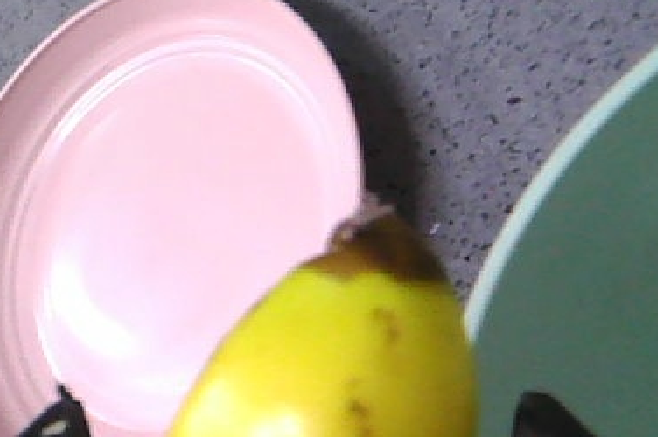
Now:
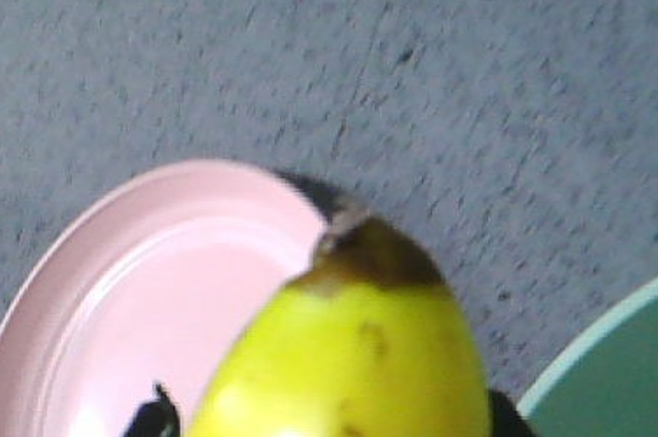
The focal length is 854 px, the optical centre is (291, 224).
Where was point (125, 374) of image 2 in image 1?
[100, 213]
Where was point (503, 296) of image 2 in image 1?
[513, 100]
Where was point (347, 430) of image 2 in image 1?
moved
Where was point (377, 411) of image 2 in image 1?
moved
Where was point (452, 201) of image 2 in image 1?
[452, 5]
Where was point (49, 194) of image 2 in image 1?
[12, 30]
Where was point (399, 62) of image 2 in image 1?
out of view
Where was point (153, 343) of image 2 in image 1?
[128, 177]
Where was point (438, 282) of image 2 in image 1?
on the gripper
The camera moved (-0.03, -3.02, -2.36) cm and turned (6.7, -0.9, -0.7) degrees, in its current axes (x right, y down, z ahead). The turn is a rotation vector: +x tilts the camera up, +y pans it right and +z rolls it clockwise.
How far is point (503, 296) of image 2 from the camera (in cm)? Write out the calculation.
Match in image 1: (513, 100)
Lens distortion: small
Without the rotation = (513, 100) rotated by (-6.7, 0.9, 0.7) degrees = (526, 203)
Disparity in y = 203 - 296 = -93 px
Pixels from centre = 203 - 224 = -21 px
Depth = (focal length · move down - pixels from centre · move ahead) / disparity = (854 · (-3.02) - (-21) · (-2.36)) / (-93) = (-2579.08 - 49.56) / (-93) = -2628.64 / (-93) = 28.3 cm
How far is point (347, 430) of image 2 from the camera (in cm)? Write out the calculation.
Match in image 1: it moved, so can't triangulate
Depth by eye ≈ 8.2 cm
